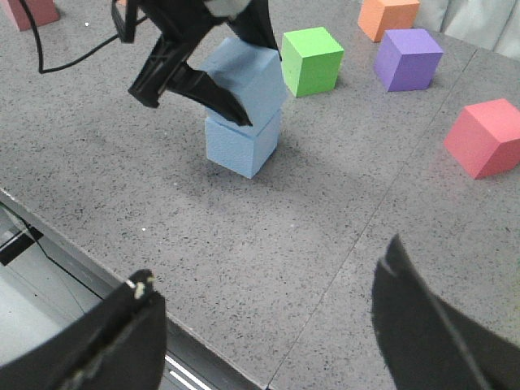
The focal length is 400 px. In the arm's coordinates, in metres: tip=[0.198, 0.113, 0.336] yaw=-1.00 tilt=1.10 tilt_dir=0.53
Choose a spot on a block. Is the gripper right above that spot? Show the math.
Block: at (483, 140)
Spot straight below the gripper: below the image
Error right in the image: about 0.256 m
Error up in the image: about 0.278 m
Image right, in the arm's axes = (cos(yaw), sin(yaw)) = (cos(-1.00), sin(-1.00)) = (0.540, -0.841)
Image up, in the arm's axes = (-sin(yaw), cos(yaw)) = (0.841, 0.540)
Move = error right * image right + error up * image up = 0.256 * (0.540, -0.841) + 0.278 * (0.841, 0.540) = (0.372, -0.065) m
Goal = tip + move = (0.198, 0.113) + (0.372, -0.065) = (0.570, 0.048) m
Distance to move = sqrt(0.372^2 + (-0.065)^2) = 0.378 m
Lined up (within 0.02 m)? 0.378 >= 0.02, so no
